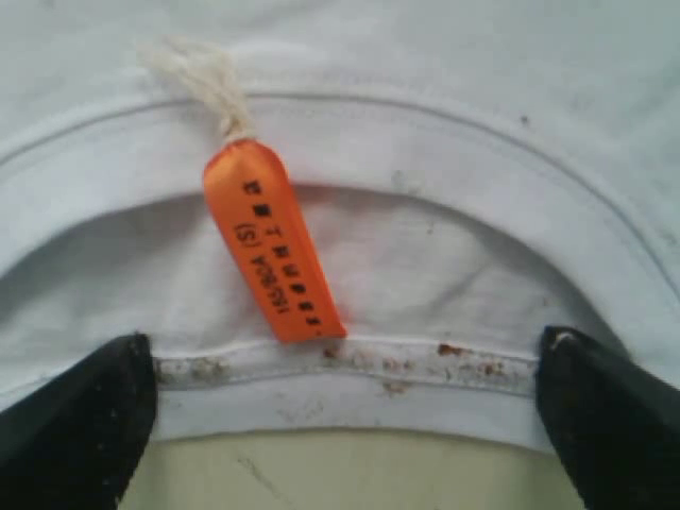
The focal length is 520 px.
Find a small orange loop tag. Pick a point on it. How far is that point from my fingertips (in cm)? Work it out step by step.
Where the fingertips would meet: pixel (345, 370), depth ≈ 12.0 cm
Small orange loop tag: pixel (251, 201), depth ≈ 9.2 cm
Forward = object depth − fingertip depth = 9.2 − 12.0 = -2.8 cm
Right of the fingertips ≈ -1.7 cm
Down from the fingertips ≈ -3.7 cm
Total distance = √(forward² + right² + down²) = √((-2.8)² + (-1.7)² + (-3.7)²) = 4.9 cm
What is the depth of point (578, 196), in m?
0.109
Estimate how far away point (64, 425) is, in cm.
8.5
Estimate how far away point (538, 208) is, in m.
0.109
